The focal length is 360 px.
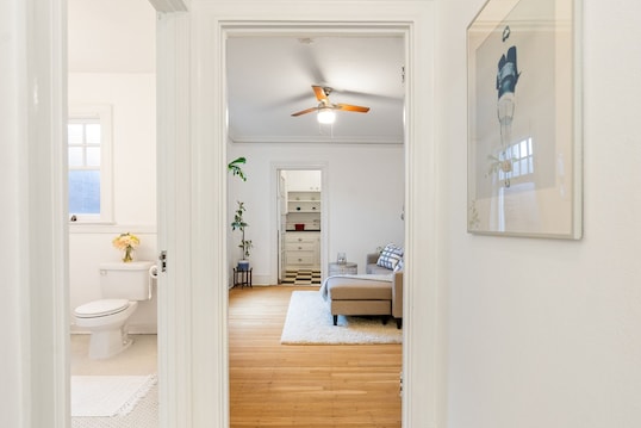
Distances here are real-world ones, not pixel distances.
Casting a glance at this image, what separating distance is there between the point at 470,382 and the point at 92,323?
8.82 feet

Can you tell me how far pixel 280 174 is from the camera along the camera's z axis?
21.2ft

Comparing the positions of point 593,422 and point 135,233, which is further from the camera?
point 135,233

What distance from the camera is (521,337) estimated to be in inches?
39.6

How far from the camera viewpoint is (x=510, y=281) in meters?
1.07

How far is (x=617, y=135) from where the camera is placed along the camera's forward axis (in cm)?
69

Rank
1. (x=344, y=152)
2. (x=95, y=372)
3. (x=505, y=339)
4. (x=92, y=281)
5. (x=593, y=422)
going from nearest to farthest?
(x=593, y=422)
(x=505, y=339)
(x=95, y=372)
(x=92, y=281)
(x=344, y=152)

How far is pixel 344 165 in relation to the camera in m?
6.27

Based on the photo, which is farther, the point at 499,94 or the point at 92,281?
the point at 92,281

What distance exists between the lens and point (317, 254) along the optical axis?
27.9ft

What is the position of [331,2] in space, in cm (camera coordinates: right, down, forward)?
(5, -98, 170)

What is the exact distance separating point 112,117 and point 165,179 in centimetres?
227

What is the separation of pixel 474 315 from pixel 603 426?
0.61m

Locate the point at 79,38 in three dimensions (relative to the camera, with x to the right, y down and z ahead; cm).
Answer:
(-182, -132, 274)

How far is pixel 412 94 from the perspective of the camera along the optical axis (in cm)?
170

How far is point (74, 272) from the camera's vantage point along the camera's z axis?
3.29 meters

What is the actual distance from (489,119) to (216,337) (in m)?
1.45

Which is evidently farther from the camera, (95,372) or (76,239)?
(76,239)

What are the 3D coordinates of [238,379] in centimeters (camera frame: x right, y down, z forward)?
(-59, 120, 254)

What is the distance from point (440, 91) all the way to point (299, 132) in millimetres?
4344

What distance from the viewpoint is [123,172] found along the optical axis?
11.0ft

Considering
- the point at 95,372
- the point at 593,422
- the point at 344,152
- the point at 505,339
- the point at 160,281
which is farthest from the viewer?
the point at 344,152

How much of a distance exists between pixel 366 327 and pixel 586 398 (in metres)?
3.05
